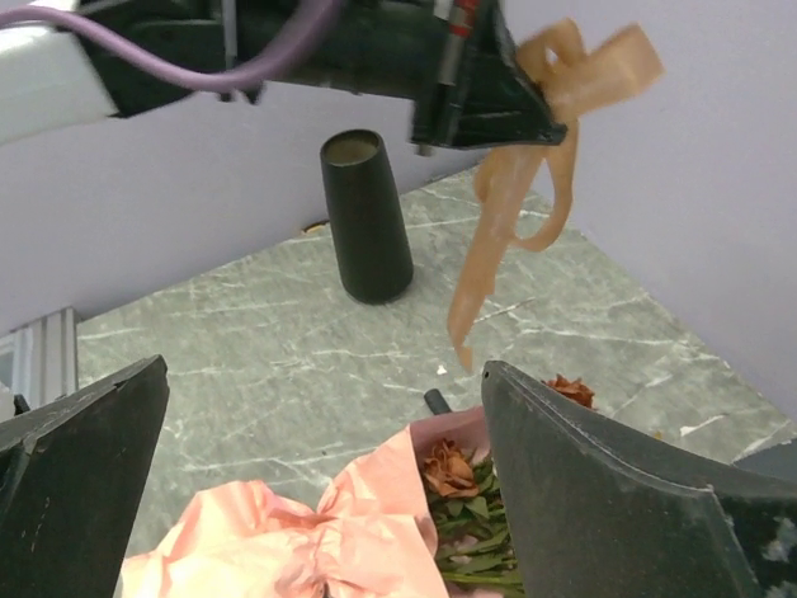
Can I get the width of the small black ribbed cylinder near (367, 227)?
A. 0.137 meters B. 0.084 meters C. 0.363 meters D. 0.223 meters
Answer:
B
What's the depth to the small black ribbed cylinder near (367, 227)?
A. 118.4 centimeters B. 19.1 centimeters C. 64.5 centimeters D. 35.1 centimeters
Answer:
C
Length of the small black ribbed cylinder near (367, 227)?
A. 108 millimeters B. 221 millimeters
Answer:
B
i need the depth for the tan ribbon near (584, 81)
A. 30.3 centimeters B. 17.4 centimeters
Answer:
A
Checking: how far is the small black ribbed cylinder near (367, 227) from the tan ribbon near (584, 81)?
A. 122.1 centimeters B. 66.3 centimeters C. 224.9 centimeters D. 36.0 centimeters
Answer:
D
